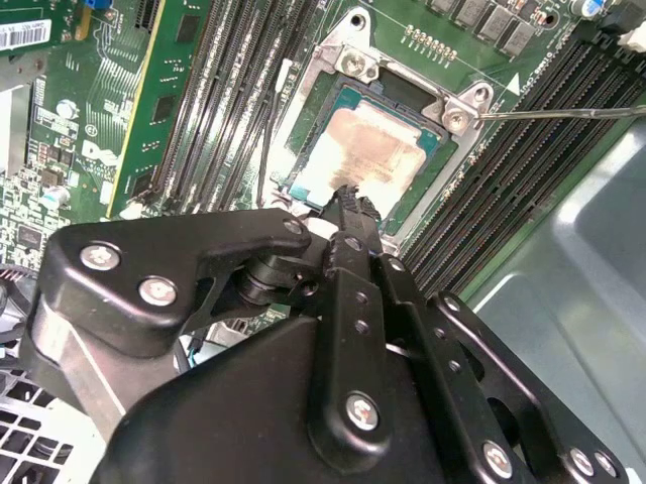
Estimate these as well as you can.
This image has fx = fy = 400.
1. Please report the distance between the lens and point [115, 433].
2.1 inches.
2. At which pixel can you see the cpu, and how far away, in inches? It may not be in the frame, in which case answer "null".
[368, 151], 6.5 inches
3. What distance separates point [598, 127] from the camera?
6.3 inches.
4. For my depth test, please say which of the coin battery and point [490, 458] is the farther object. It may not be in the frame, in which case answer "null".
null
